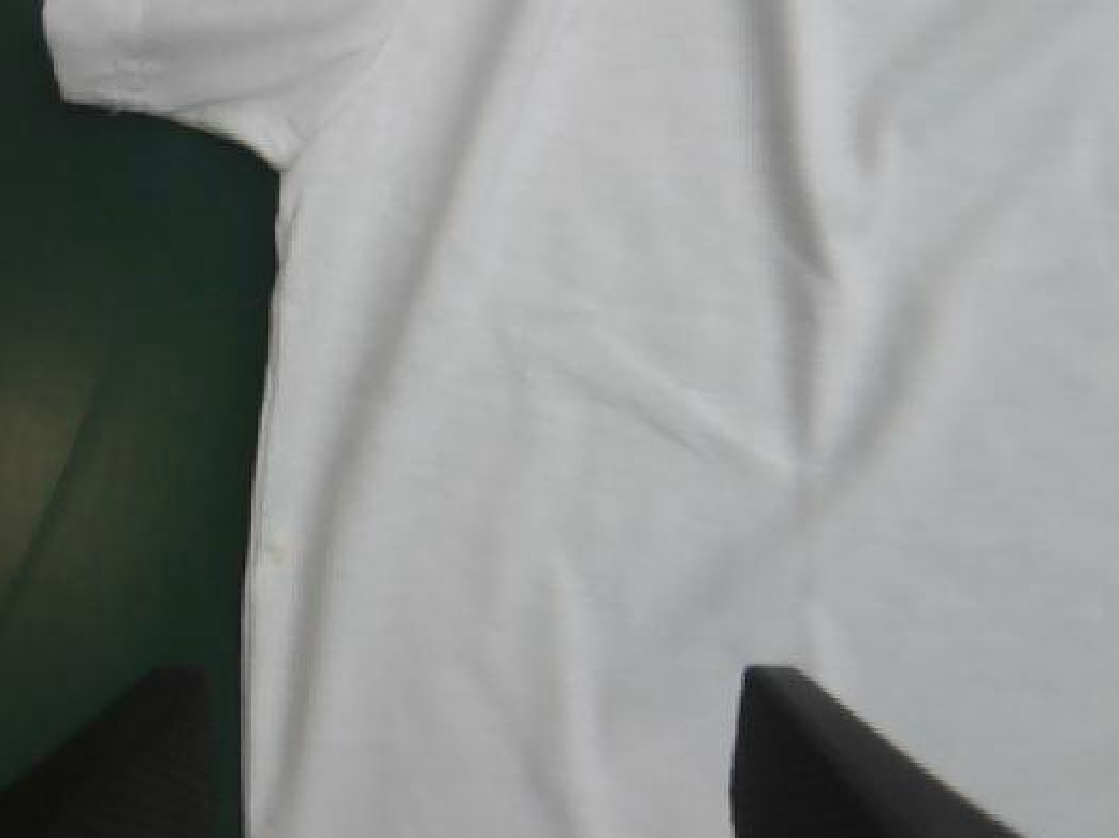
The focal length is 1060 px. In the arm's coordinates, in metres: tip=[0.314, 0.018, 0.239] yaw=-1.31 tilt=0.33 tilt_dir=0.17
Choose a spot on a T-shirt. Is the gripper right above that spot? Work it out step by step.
T-shirt: pixel (720, 334)
Going straight down, the gripper lands at: (458, 562)
Error right in the picture ≈ 0.070 m
Error up in the picture ≈ 0.058 m
Picture right, in the arm's axes = (cos(yaw), sin(yaw)) = (cos(-1.31), sin(-1.31)) = (0.258, -0.966)
Picture up, in the arm's axes = (-sin(yaw), cos(yaw)) = (0.966, 0.258)
Move = error right × picture right + error up × picture up = 0.070 × (0.258, -0.966) + 0.058 × (0.966, 0.258) = (0.074, -0.053) m
Target = tip + move = (0.314, 0.018) + (0.074, -0.053) = (0.388, -0.035) m
Distance to move = √(0.074² + (-0.053)²) = 0.091 m
Lined up (within 0.02 m)? 0.091 ≥ 0.02, so no
